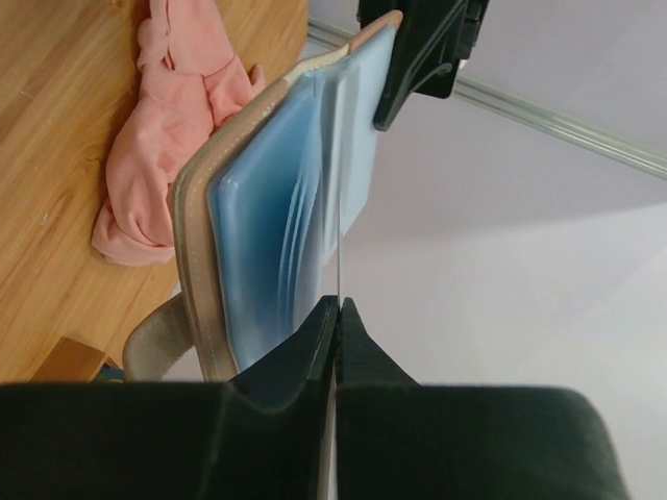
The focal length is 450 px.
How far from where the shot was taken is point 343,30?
0.883 metres

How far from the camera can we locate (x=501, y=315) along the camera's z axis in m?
0.766

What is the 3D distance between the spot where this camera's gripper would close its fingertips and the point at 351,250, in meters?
0.632

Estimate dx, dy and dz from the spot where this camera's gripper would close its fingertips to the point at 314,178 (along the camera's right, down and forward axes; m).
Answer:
(-0.008, -0.043, 0.004)

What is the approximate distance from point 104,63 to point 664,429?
93.8cm

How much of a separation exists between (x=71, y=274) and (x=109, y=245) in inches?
1.70

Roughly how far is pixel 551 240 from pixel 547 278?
76 mm

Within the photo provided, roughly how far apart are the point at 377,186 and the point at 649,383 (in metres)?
0.586

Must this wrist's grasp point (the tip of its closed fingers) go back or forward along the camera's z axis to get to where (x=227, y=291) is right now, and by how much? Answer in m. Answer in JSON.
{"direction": "back", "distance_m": 0.030}

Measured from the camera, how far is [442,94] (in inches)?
13.08

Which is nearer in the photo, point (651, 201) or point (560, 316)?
point (560, 316)

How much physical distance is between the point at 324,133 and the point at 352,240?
2.086 feet

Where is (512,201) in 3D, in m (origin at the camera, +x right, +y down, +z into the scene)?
(0.340, -0.092, 0.834)

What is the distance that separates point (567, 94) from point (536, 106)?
0.208 feet

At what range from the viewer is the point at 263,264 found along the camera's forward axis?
131 mm

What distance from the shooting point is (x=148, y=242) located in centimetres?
44.7

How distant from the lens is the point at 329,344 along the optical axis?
0.101m

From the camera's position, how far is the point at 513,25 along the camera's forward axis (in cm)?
73.9

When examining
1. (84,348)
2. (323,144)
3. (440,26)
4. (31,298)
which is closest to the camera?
(323,144)

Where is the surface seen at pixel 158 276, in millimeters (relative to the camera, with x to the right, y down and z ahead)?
(-240, 37, 631)

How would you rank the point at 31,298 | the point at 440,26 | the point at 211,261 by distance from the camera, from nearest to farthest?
the point at 211,261
the point at 440,26
the point at 31,298

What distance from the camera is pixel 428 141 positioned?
861mm

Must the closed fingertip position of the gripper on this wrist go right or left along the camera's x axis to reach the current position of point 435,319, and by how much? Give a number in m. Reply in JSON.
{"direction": "right", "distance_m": 0.172}

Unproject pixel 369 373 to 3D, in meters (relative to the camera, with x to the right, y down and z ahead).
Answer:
(0.007, 0.023, 0.082)

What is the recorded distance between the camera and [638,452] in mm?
709

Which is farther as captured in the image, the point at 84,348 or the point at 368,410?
the point at 84,348

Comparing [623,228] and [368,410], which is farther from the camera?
[623,228]
